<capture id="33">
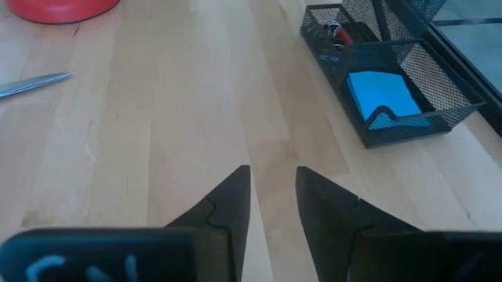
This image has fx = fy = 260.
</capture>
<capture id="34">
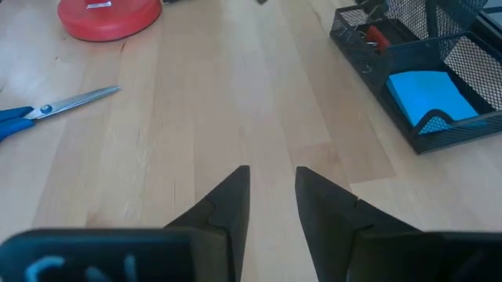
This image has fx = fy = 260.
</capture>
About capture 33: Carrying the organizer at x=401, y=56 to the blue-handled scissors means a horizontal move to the left in the frame.
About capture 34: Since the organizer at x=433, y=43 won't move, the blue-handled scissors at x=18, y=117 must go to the right in the image to meet it.
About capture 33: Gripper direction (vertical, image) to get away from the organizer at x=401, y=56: down.
